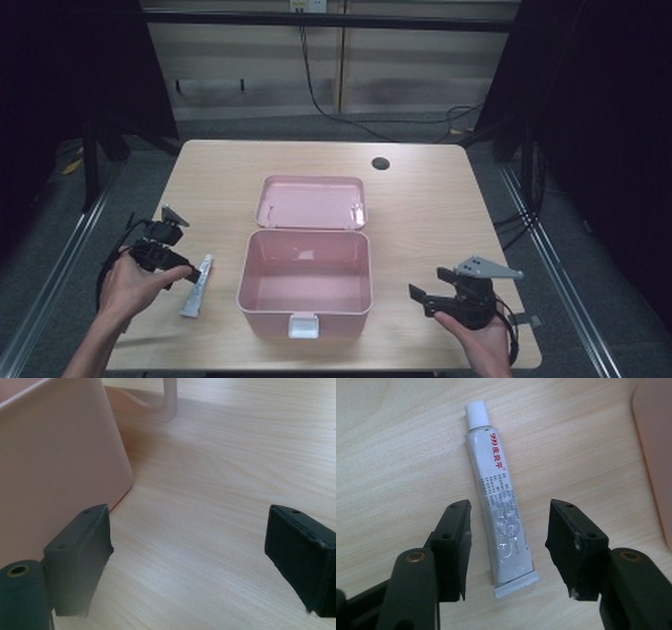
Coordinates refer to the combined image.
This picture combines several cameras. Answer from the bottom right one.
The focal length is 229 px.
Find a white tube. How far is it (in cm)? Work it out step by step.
Location: (499, 509)
Endpoints: (481, 402), (517, 589)
Size in the image = √((517 − 481)² + (589 − 402)²) = 190 px
Physical size ≈ 12.6 cm
Distance from the camera = focal length × physical size / size in the image = 229 × 12.6 / 190 = 15.2 cm
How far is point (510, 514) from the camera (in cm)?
14.9
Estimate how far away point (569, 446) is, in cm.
16.6
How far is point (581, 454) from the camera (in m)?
0.168
